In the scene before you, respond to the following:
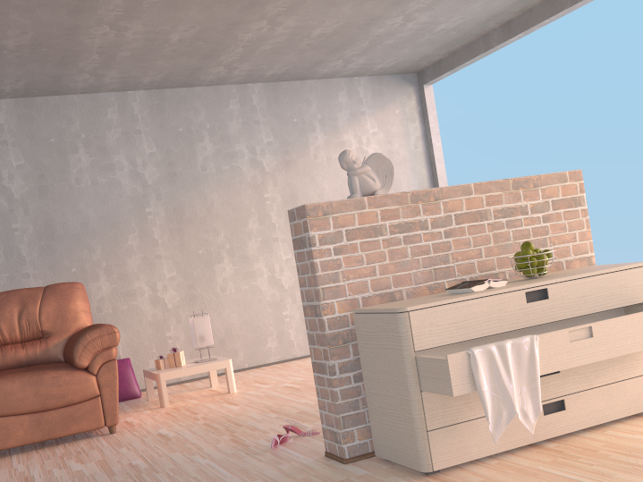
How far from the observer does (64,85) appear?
20.1 ft

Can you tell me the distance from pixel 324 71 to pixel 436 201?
3.87 m

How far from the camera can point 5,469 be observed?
4108mm

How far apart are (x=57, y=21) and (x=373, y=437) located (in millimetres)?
3173

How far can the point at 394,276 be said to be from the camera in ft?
10.9

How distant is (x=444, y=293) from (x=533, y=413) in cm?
68

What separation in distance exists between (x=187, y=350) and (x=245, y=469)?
3.41 m

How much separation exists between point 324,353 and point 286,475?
0.51 metres

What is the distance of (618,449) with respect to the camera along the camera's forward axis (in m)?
2.78

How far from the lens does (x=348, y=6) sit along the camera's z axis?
5.37 m

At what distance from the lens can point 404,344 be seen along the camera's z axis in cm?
281

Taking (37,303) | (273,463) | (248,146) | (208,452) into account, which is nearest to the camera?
(273,463)

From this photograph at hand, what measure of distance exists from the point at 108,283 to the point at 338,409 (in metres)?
3.73

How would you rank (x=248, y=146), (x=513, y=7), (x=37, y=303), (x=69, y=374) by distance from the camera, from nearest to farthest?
(x=69, y=374)
(x=37, y=303)
(x=513, y=7)
(x=248, y=146)

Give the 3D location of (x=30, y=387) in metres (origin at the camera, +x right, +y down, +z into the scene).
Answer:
(-1.66, 0.84, 4.48)

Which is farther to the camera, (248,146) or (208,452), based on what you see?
(248,146)

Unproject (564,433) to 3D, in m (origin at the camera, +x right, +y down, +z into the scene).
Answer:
(0.93, 0.74, 3.03)

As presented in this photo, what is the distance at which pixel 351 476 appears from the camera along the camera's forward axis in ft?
9.72

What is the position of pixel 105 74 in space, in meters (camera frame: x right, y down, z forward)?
(-1.62, -1.25, 6.02)

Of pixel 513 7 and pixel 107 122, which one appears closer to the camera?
pixel 513 7

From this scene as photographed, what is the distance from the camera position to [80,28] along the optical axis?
194 inches

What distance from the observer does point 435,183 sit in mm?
7653

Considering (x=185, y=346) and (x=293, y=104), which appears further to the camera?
(x=293, y=104)
